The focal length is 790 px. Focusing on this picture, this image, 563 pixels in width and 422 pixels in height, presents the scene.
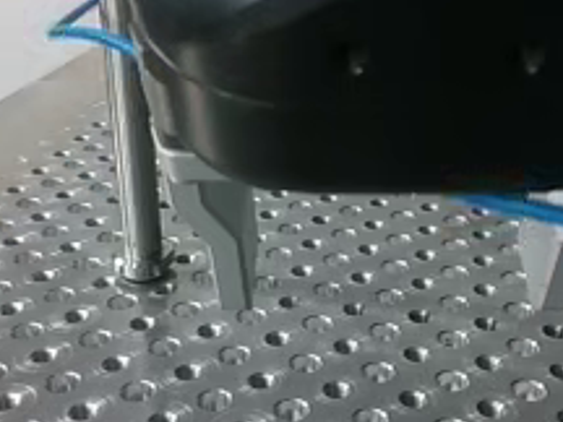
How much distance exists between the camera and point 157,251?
25.5 centimetres

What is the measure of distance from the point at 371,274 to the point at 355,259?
1.1 cm

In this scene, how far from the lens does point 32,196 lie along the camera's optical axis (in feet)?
1.028

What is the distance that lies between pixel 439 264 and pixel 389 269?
0.017 m

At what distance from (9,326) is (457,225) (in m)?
0.159

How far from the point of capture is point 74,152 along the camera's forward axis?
1.167 ft

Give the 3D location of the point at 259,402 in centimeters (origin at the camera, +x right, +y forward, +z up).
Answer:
(-0.6, 20.0, -4.9)

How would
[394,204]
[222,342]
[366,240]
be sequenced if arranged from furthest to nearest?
1. [394,204]
2. [366,240]
3. [222,342]

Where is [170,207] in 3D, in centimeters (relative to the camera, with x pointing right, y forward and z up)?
(-4.3, 30.9, 0.1)

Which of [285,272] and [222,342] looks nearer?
[222,342]

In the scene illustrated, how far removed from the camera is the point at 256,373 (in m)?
0.211

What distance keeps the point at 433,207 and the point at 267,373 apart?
124 mm

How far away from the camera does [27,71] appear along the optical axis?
1.284 metres

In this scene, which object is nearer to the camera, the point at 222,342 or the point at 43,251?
the point at 222,342

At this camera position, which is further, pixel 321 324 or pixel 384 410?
pixel 321 324

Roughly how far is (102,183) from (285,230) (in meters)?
0.083

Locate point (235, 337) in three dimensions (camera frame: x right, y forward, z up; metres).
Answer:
(-0.013, 0.226, -0.036)

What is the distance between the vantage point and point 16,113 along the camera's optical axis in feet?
1.315

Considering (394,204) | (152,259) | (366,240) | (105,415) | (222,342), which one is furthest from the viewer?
(394,204)

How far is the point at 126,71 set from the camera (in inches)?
9.00

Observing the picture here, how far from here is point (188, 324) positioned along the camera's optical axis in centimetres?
23.3

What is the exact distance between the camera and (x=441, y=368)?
0.699 ft
